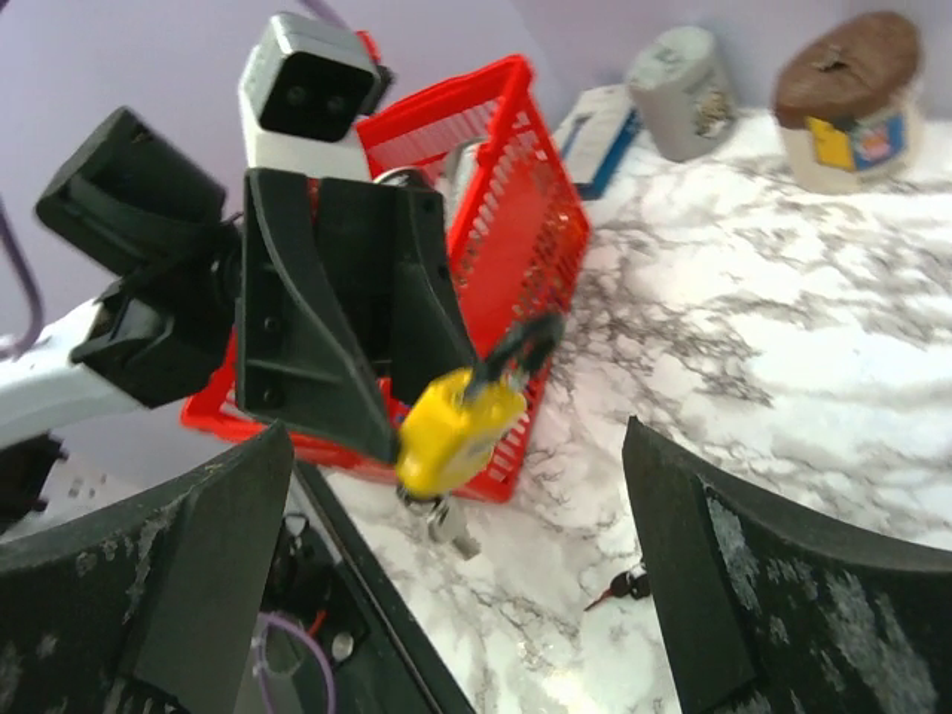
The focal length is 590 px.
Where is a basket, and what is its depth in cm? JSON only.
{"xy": [516, 241], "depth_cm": 60.0}
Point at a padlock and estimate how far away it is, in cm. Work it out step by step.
Position in the image: (451, 432)
Endpoints: (443, 376), (512, 425)
Size in pixels = √((512 − 443)² + (425 − 376)²) = 85 px
Actual size ≈ 3.0 cm
Distance from the camera = focal length × actual size / size in pixels = 590 × 3.0 / 85 = 20.8 cm
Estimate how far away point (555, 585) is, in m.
0.541
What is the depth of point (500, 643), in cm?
54.3
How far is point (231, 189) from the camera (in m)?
0.743
